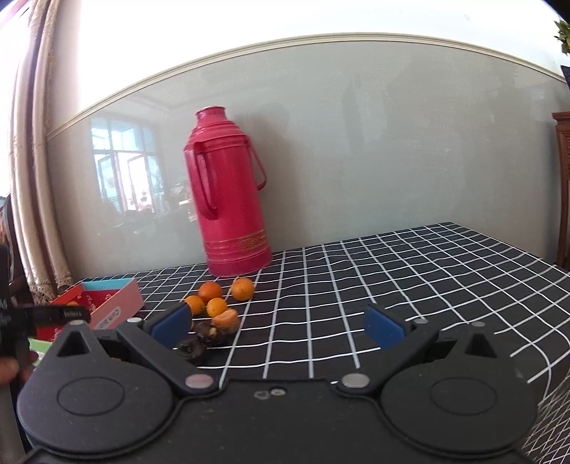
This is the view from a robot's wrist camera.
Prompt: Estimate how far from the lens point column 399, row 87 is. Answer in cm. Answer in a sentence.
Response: Along the camera's viewing axis, point column 399, row 87 is 55.0 centimetres out.

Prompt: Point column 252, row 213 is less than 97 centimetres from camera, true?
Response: yes

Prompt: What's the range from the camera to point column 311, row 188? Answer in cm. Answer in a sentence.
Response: The range from the camera to point column 311, row 188 is 62.7 centimetres.

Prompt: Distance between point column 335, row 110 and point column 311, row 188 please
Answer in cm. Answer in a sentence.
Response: The distance from point column 335, row 110 to point column 311, row 188 is 20.6 centimetres.

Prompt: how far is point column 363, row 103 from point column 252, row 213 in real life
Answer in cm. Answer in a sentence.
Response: distance from point column 252, row 213 to point column 363, row 103 is roughly 38.7 centimetres

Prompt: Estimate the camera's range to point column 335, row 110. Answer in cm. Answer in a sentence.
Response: Point column 335, row 110 sits 57.9 centimetres from the camera.

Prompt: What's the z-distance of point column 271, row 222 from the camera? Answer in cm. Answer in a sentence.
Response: Seen from the camera, point column 271, row 222 lies at a depth of 65.0 centimetres.

